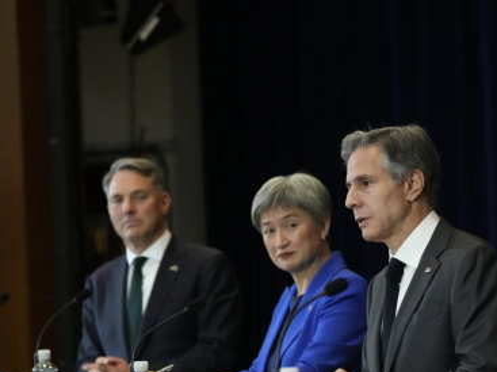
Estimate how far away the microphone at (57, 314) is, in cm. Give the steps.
Edge pixels: (89, 288), (34, 349)
True span across the line of sight ≈ 25.9 cm
Span in pixels = √((89 - 34)² + (349 - 288)²) = 82 px
Focal length ≈ 2500 px
Distance from the camera = focal length × true span / span in pixels = 2500 × 25.9 / 82 = 789.6 cm
